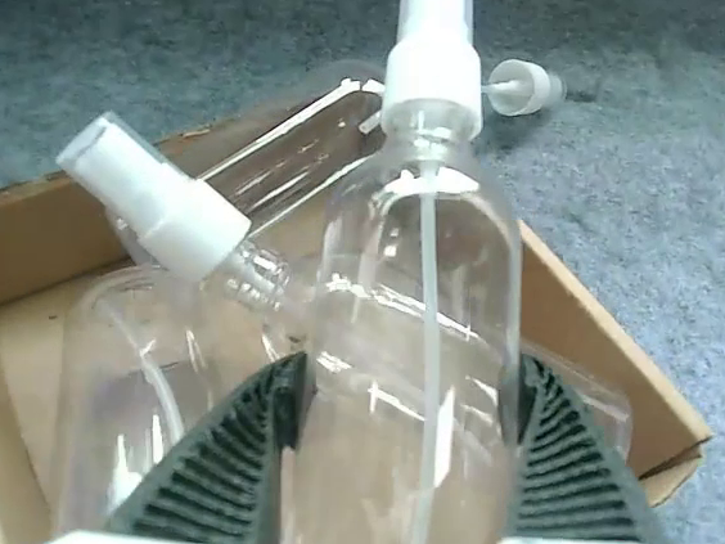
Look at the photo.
Depth to the surface at x=480, y=426, please. Roughly is fine.

10 centimetres

How far away from the viewer does the surface at x=336, y=383 sit? Roughly is fine.

10 centimetres

Depth reading at the surface at x=571, y=462? Roughly is fine.

9 centimetres

distance from camera to the surface at x=257, y=432? Roughly is fine.

9 centimetres

what depth is the surface at x=264, y=457 at
Roughly is fine.

9 centimetres

How far back from the lens is the surface at x=352, y=458? Roughly is fine.

10 centimetres

From where this photo was taken, how far away is the surface at x=645, y=524? Roughly is fine.

8 centimetres

